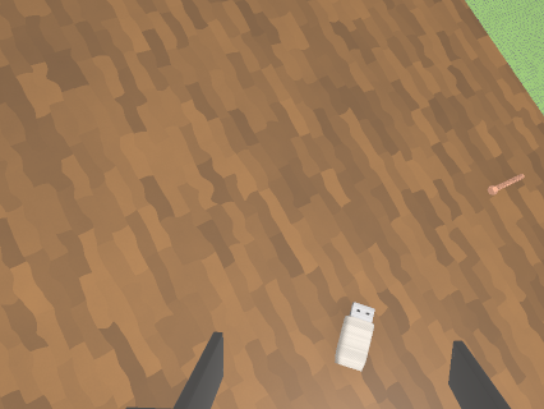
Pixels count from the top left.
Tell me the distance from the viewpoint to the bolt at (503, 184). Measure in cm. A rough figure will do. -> I'd say 27cm.
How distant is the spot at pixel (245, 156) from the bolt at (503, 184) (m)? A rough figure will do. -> It comes to 0.19m.
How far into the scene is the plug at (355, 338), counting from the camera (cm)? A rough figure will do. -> The plug at (355, 338) sits about 22cm away.
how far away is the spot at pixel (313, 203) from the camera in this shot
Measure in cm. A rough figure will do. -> Somewhere near 25cm.
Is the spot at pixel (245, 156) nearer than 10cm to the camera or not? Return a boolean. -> False
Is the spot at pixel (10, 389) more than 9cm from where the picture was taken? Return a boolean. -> True
